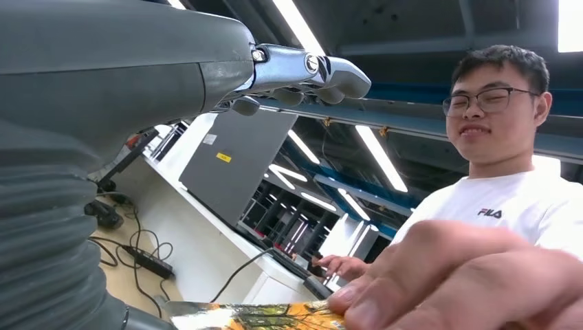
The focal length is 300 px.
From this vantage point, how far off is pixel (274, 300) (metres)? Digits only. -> 0.431
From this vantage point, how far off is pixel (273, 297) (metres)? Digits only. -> 0.429
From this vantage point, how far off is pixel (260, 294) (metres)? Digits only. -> 0.416
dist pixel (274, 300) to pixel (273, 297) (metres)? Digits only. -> 0.007
